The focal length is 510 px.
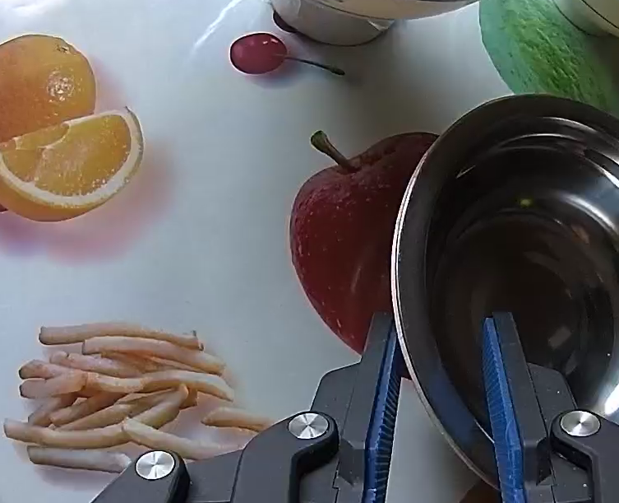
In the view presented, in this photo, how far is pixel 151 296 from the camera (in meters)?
0.140

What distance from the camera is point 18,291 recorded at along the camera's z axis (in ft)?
0.430

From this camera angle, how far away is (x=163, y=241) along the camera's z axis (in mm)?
145

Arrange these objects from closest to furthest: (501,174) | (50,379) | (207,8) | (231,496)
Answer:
(231,496), (50,379), (501,174), (207,8)

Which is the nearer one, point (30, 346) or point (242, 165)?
point (30, 346)

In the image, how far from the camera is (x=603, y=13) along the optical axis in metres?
0.179

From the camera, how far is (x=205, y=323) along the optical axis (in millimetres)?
141

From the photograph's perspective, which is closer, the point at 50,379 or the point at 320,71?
the point at 50,379

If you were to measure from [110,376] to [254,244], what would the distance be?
0.190 ft

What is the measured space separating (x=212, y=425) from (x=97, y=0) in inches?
5.97

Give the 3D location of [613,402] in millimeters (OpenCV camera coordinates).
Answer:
(99, 54, 142)

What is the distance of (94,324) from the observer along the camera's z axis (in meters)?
0.134

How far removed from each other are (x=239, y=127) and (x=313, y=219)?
39mm

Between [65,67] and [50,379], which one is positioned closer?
[50,379]

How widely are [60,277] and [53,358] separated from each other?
0.075 ft

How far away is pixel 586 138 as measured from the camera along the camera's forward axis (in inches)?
5.79

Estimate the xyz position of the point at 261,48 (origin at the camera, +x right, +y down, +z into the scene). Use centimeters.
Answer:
(-2.0, -7.1, 17.1)

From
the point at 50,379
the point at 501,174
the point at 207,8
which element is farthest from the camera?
the point at 207,8

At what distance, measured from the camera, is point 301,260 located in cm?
15.2

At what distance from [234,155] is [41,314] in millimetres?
78

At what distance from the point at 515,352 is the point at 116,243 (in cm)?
11.1

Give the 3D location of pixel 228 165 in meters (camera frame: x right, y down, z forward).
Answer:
(-0.026, -0.026, 0.156)

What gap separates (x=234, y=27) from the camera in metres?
0.172
